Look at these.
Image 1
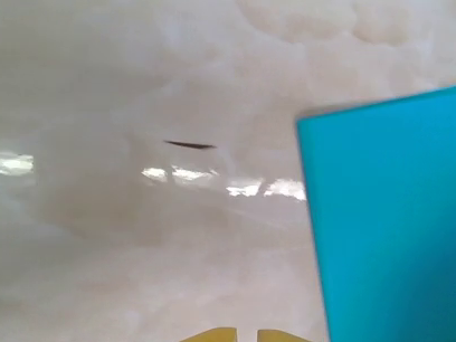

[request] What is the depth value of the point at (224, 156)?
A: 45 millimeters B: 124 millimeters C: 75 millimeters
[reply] B
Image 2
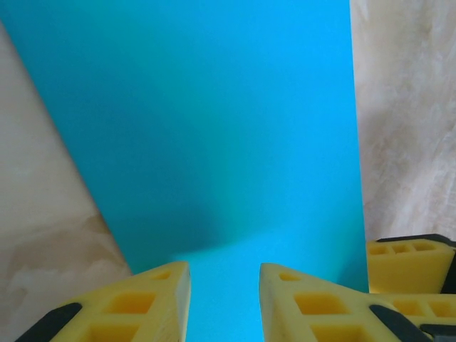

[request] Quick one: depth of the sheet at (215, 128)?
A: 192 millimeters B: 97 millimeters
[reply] B
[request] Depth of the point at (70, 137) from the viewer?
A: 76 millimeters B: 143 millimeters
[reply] A
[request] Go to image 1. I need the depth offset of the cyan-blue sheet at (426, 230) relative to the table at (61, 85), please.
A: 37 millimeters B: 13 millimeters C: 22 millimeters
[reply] A
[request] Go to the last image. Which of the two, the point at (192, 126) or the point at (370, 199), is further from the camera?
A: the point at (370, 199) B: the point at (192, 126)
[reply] A
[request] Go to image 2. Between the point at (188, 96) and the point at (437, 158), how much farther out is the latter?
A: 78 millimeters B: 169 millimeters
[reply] B
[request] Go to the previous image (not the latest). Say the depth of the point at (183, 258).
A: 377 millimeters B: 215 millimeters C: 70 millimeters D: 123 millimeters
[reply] D
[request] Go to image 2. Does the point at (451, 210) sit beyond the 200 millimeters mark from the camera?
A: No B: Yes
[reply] B
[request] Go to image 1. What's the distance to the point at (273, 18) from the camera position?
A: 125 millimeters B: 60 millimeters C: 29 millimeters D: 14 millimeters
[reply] A
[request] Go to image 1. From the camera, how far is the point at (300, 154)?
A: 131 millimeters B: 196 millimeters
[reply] A
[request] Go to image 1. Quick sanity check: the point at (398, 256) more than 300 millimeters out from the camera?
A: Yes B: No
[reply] B
